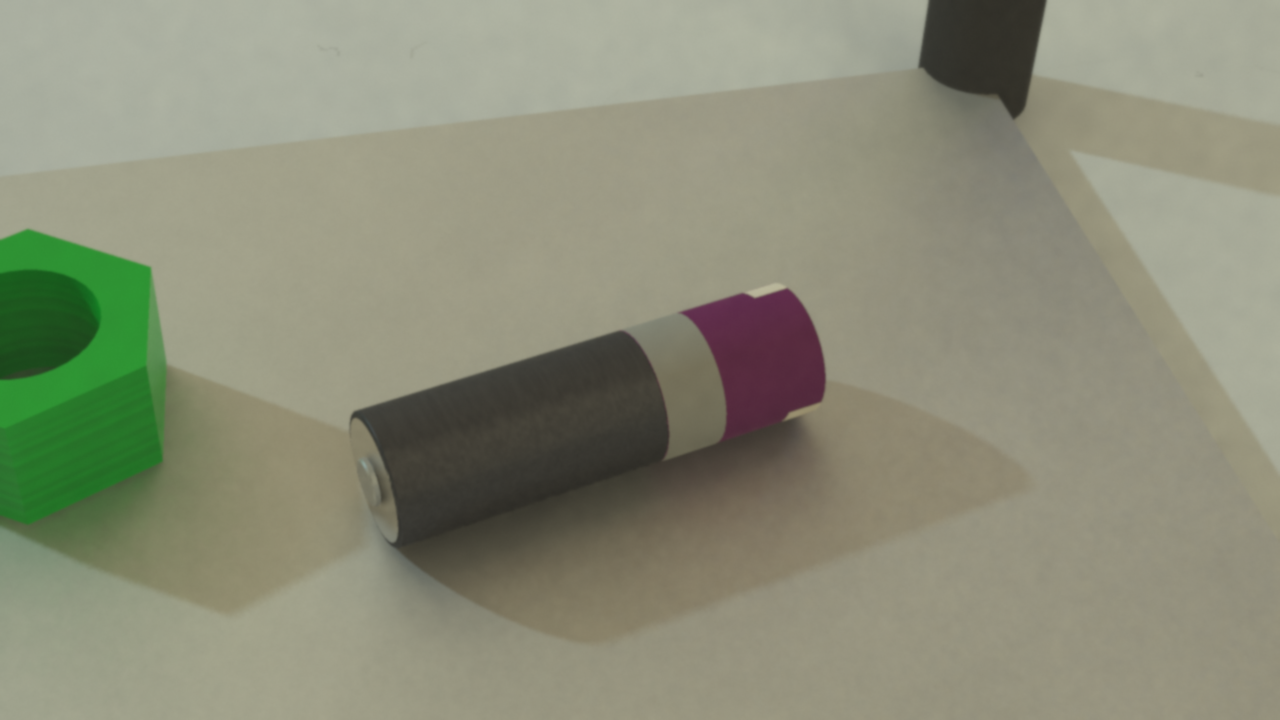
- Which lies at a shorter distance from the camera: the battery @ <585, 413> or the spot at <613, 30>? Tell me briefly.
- The battery @ <585, 413>.
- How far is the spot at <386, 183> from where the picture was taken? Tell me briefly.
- Roughly 36.9cm.
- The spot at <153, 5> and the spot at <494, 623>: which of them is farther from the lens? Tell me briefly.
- Farther: the spot at <153, 5>
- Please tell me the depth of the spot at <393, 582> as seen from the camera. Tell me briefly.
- Depth: 30.1cm.
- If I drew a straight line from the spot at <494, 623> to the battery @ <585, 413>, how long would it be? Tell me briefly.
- Around 3.3cm.
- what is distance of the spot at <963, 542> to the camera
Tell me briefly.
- The camera is 31.1cm from the spot at <963, 542>.
